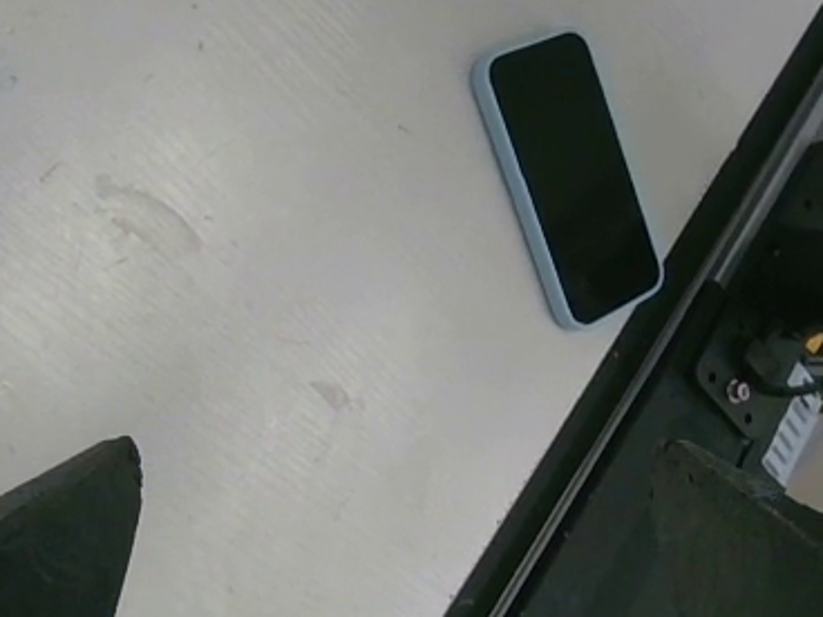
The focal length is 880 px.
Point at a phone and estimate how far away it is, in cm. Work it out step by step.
Location: (549, 121)
Edges: (522, 42), (612, 309)
Size in pixels = √((612 − 522)² + (309 − 42)²) = 282 px
Real size ≈ 14.6 cm
Distance = focal length × real size / size in pixels = 880 × 14.6 / 282 = 45.6 cm
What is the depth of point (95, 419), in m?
0.35
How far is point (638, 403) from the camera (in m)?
0.50
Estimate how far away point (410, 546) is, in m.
0.42
